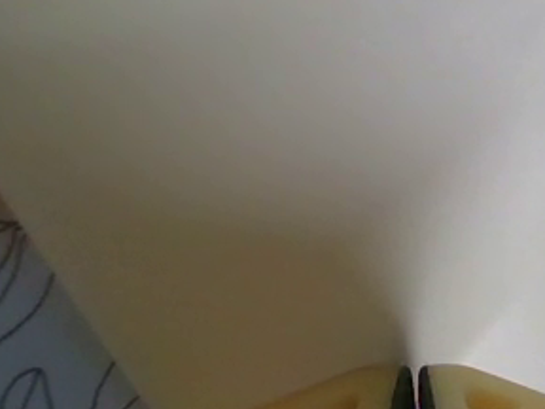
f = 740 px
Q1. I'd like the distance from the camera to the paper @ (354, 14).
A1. 0.075 m

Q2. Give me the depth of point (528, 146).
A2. 0.094 m

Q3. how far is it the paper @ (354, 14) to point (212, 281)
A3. 0.031 m

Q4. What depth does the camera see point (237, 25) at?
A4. 0.069 m

